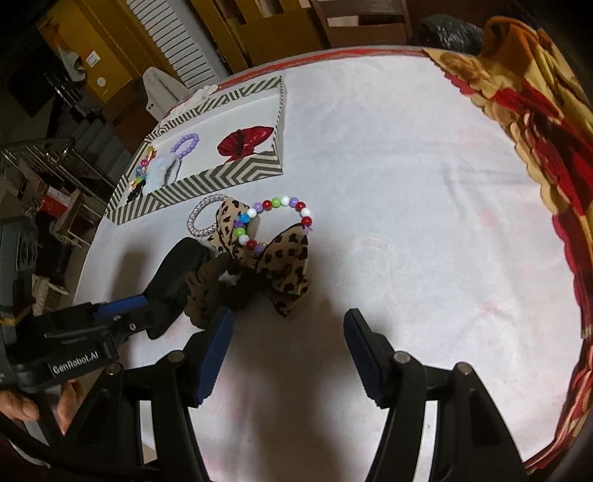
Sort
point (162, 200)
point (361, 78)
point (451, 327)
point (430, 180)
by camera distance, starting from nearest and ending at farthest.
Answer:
point (451, 327)
point (430, 180)
point (162, 200)
point (361, 78)

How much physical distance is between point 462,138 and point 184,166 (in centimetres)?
40.4

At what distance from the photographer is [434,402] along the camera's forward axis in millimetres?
111

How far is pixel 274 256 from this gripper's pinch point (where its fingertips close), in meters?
0.045

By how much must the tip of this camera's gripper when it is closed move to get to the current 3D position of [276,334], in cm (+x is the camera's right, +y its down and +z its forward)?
(-0.9, 2.7, 4.2)

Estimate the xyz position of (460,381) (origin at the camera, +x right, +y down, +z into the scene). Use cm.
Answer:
(6.2, 4.6, 5.3)

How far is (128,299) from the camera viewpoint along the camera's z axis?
17.8 cm

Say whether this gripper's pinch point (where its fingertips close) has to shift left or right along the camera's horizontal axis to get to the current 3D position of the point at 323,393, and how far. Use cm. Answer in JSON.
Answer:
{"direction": "right", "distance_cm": 2.6}

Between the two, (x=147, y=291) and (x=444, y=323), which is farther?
(x=147, y=291)

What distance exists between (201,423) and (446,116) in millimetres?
456

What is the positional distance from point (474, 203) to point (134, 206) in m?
0.427

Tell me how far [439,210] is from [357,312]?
0.139 meters

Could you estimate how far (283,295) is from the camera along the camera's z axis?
0.166m

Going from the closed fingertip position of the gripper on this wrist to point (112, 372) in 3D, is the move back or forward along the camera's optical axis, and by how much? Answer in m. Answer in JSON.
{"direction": "back", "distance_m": 0.071}

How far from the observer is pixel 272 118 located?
299 millimetres

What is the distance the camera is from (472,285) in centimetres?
13.4

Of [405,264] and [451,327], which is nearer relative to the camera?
[451,327]

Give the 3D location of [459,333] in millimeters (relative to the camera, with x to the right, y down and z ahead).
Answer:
(129, 59, 125)

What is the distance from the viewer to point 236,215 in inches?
8.12

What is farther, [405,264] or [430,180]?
[430,180]

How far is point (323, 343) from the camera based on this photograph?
15.7 cm

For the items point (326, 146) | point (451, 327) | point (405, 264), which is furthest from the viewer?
point (326, 146)

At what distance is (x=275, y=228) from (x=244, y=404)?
15.9cm

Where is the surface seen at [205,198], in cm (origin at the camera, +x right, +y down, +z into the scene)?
(-9.6, -6.6, 25.3)

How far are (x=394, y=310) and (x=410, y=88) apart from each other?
0.350 metres

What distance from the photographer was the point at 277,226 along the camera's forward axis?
0.696 feet

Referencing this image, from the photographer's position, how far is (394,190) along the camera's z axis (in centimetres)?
19.0
